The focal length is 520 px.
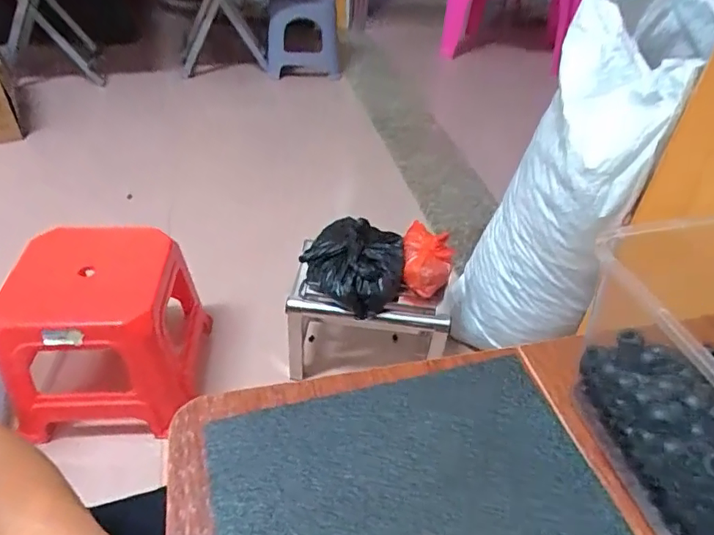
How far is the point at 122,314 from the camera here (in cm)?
81.9

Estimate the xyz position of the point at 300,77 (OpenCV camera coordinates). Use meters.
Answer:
(-0.260, -0.869, 2.386)

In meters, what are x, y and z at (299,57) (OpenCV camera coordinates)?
(-0.265, -0.967, 2.405)

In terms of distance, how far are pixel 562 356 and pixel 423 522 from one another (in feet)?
0.62

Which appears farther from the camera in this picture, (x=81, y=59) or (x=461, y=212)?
(x=81, y=59)

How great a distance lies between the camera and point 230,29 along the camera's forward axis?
7.505 feet

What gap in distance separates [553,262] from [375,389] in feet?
1.76

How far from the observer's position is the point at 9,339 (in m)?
0.81

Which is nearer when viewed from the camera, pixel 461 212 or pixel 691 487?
pixel 691 487

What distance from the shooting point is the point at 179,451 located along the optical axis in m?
0.36

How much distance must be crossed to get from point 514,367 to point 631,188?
14.93 inches

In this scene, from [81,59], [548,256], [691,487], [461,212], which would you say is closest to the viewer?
[691,487]

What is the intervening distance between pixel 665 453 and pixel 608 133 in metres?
0.63

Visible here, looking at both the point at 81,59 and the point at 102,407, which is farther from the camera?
the point at 81,59

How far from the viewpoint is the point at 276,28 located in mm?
2539

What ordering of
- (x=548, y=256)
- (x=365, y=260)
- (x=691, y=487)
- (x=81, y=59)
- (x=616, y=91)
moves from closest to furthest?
1. (x=691, y=487)
2. (x=616, y=91)
3. (x=548, y=256)
4. (x=365, y=260)
5. (x=81, y=59)

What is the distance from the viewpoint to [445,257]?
3.159 ft

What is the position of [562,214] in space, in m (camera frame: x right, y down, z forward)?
(0.296, -0.076, 0.751)

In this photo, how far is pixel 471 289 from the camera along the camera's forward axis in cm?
110.8

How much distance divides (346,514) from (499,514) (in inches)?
3.80

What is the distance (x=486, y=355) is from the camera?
0.43 m

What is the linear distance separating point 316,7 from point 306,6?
99mm

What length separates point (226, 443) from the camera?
356mm
